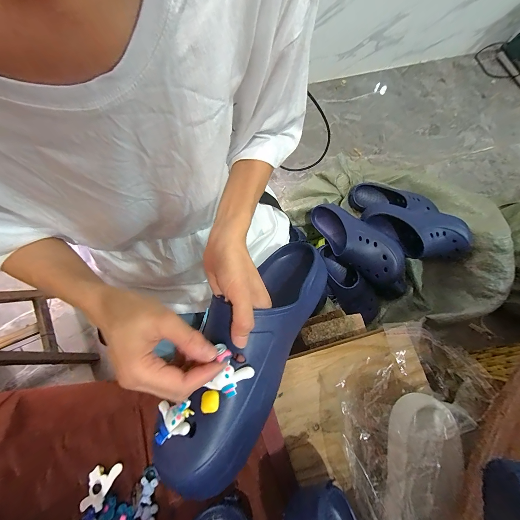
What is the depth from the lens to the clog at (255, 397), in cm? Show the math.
Edges: (298, 241), (183, 498)
Real size across the line of sight ~ 31.9 cm
Size in the image = sqrt((298 - 183)**2 + (498 - 241)**2) = 282 px
Focal length ~ 250 px
Depth = focal length * real size / size in the image = 250 * 31.9 / 282 = 28.3 cm
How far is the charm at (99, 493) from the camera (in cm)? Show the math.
Edges: (120, 462), (94, 512)
Real size across the line of sight ~ 6.6 cm
Size in the image = sqrt((120 - 94)**2 + (512 - 462)**2) = 56 px
Depth = focal length * real size / size in the image = 250 * 6.6 / 56 = 29.5 cm
